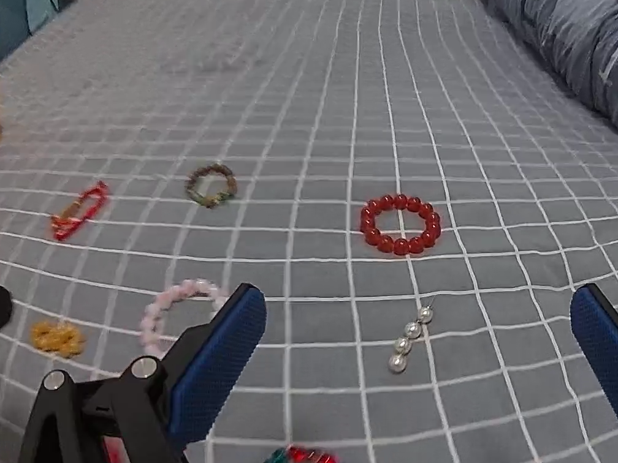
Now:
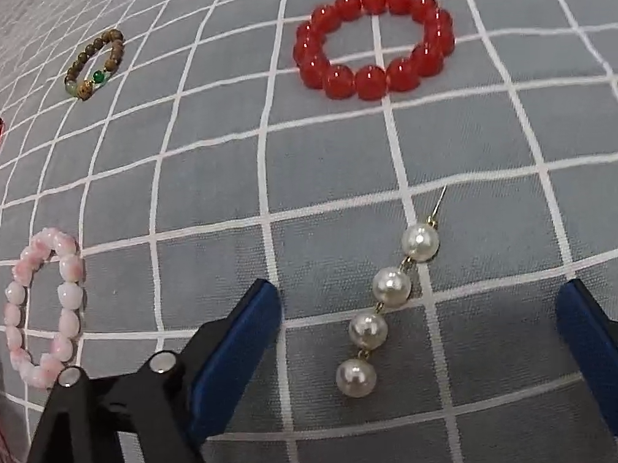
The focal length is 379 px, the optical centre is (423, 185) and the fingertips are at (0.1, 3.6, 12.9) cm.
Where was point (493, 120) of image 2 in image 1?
[457, 269]
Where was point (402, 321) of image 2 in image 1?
[416, 345]
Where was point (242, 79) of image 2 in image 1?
[332, 231]
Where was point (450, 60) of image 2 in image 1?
[438, 240]
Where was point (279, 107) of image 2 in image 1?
[355, 250]
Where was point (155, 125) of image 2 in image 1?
[276, 241]
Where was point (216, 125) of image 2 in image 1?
[321, 252]
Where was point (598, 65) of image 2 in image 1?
[511, 246]
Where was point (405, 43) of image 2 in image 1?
[416, 228]
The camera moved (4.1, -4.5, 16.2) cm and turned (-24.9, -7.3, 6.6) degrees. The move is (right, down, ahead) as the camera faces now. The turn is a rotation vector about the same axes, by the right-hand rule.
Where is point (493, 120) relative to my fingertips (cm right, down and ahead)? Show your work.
Same point in image 1: (457, 269)
Lens distortion: too large to triangulate
Estimated depth ≈ 13.9 cm
Right of the camera = (x - centre x) · depth / focal length = (493 - 423) · 13.9 / 379 = 2.6 cm
Down from the camera = (y - centre y) · depth / focal length = (120 - 185) · 13.9 / 379 = -2.4 cm
From the fingertips = (right, down, depth) - fingertips = (2.6, -2.4, 13.9) - (0.1, 3.6, 12.9) = (2.5, -6.0, 1.0) cm
Between the fingers? no
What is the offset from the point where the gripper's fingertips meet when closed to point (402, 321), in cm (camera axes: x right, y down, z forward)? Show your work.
Same point in image 1: (416, 345)
Lens distortion: too large to triangulate
Estimated depth ≈ 10.8 cm
Right of the camera ≈ -0.6 cm
Down from the camera ≈ 4.1 cm
From the fingertips = (right, down, depth) - fingertips = (-0.6, 4.1, 10.8) - (0.1, 3.6, 12.9) = (-0.7, 0.5, -2.1) cm
Between the fingers? yes
